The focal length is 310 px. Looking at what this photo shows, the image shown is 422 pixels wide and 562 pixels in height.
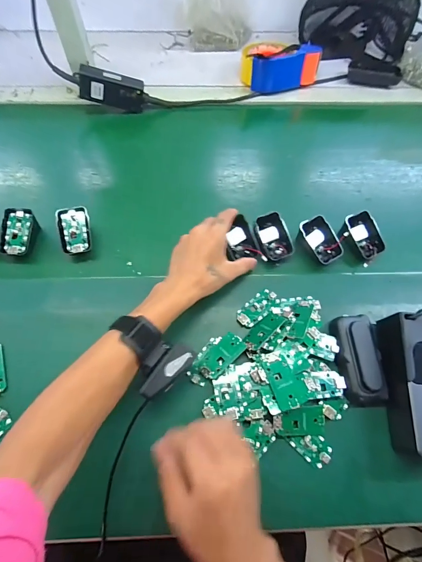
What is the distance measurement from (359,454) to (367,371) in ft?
0.308

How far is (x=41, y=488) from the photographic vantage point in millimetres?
239

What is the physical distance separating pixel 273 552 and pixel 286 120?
0.740 meters

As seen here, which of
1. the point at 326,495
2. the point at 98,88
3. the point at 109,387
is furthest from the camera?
the point at 98,88

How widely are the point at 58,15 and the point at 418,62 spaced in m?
0.708

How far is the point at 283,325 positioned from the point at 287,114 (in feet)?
1.703

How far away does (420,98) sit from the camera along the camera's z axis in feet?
2.137

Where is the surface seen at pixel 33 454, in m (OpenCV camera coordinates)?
(-0.139, 0.136, 0.239)

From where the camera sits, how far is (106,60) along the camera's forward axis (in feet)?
2.200

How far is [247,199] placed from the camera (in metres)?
0.526

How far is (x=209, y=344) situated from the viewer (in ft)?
1.304

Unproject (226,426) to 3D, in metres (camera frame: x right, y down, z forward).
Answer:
(0.015, 0.145, 0.305)

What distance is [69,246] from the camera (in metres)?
0.444

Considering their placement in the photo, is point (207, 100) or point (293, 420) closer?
point (293, 420)

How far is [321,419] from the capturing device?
0.364 metres

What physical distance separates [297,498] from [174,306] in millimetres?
253

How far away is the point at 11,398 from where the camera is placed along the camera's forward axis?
14.49 inches

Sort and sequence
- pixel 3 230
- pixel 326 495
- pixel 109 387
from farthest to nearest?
1. pixel 3 230
2. pixel 326 495
3. pixel 109 387

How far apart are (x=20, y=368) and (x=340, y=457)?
0.402 m

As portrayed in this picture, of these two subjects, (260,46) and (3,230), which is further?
(260,46)

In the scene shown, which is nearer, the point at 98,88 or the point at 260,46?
the point at 98,88

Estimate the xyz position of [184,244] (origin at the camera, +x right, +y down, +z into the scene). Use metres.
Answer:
(-0.035, -0.048, 0.399)

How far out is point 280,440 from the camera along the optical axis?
356mm
